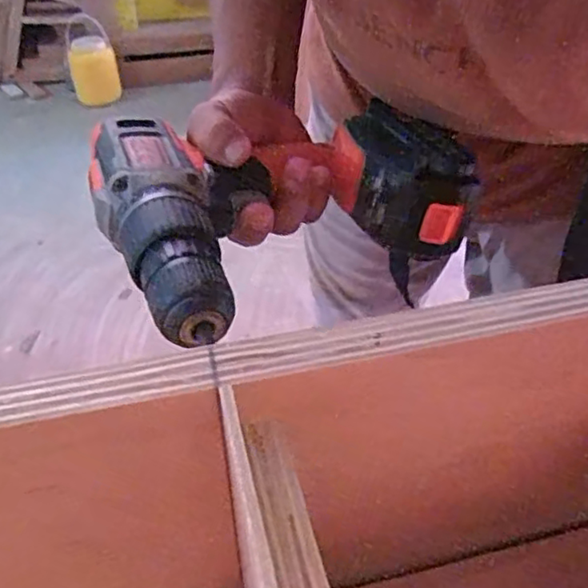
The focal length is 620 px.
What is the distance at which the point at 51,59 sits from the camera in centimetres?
226.6

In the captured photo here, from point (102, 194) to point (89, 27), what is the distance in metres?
2.029

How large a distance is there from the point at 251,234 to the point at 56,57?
2272 mm

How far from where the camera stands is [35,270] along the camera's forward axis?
1553mm

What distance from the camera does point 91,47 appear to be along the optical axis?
2.099 m

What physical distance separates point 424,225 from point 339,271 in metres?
0.274

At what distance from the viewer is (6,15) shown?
6.935 feet

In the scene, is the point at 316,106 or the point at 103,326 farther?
the point at 103,326

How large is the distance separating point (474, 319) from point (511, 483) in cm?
14.6

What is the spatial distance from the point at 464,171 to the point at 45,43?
2.276 m

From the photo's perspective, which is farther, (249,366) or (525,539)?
(525,539)

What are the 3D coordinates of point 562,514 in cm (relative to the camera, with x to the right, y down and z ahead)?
(12.9, 10.5, 30.2)

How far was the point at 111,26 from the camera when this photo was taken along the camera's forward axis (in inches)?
80.51

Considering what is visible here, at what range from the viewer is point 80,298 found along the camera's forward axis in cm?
147.6

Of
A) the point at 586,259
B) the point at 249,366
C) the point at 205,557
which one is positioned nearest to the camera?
the point at 249,366

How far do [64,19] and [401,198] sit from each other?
2.022 meters

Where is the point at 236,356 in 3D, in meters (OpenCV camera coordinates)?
(-0.019, 0.020, 0.203)

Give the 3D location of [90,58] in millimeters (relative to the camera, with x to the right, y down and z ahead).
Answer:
(-699, -812, 2110)

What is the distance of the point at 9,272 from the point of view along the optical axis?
155.0cm

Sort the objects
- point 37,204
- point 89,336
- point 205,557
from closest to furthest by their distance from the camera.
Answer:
1. point 205,557
2. point 89,336
3. point 37,204

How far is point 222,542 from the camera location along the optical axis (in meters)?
0.292

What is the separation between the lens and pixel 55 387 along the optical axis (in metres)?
0.194

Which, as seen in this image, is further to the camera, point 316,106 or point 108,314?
point 108,314
